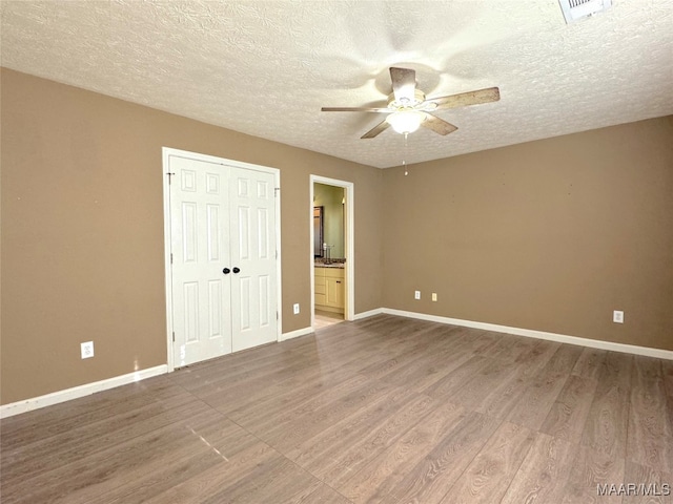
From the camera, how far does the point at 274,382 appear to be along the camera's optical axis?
3.00m

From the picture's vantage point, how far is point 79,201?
2.71m

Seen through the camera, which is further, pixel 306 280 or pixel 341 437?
pixel 306 280

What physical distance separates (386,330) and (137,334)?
3.11 meters

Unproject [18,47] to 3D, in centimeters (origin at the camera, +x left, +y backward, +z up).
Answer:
(207, -212, 133)

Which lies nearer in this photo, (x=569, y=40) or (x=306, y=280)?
(x=569, y=40)

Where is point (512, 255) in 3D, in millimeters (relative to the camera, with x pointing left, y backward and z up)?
(-2399, -4449, -50)

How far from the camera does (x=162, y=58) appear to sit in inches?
88.4

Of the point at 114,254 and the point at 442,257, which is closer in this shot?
the point at 114,254

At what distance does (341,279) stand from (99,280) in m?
3.48

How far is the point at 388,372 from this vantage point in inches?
127

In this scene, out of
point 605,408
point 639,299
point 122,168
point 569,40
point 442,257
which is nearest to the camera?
point 569,40

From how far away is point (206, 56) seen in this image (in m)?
2.22

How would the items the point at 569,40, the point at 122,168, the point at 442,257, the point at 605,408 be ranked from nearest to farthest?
the point at 569,40
the point at 605,408
the point at 122,168
the point at 442,257

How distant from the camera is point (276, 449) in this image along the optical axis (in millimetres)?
2041

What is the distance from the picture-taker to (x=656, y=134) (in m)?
3.47

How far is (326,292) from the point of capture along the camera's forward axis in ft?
19.2

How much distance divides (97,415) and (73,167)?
1969mm

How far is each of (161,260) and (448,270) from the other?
392 cm

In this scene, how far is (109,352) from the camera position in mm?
2881

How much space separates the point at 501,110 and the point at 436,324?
3.08m

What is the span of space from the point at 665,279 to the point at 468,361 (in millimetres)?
2268

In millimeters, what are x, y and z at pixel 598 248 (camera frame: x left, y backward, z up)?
(-3076, -3830, 43)
